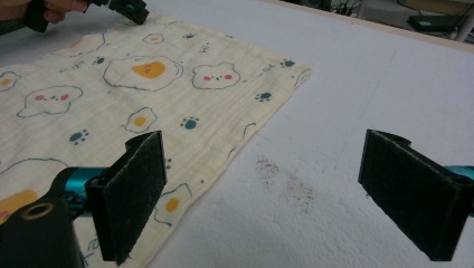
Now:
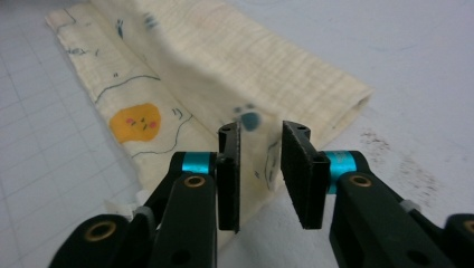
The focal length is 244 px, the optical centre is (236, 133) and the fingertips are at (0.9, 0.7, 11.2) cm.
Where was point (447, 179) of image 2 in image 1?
[322, 187]
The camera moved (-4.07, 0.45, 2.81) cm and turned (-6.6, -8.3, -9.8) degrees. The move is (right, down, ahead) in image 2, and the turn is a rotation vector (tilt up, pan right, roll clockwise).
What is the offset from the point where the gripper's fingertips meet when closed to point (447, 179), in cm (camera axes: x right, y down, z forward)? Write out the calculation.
Match in image 1: (322, 187)
Lens distortion: small
Corrected for the turn = (322, 187) rotated by (6.6, 8.3, 9.8) degrees = (353, 178)
Disparity in x = 353 - 447 = -94 px
Pixels from centre = 353 - 236 = 117 px
Depth = (focal length · move right - pixels from centre · move ahead) / disparity = (244 · (-4.07) - 117 · 2.81) / (-94) = (-993.08 - 328.77) / (-94) = -1321.85 / (-94) = 14.1 cm
Right of the camera = (x - centre x) · depth / focal length = (447 - 236) · 14.1 / 244 = 12.2 cm
Down from the camera = (y - centre y) · depth / focal length = (179 - 133) · 14.1 / 244 = 2.7 cm
Offset = (right, down, depth) - fingertips = (12.2, 2.7, 14.1) - (0.9, 0.7, 11.2) = (11.3, 2.0, 2.9) cm
Between the fingers? no
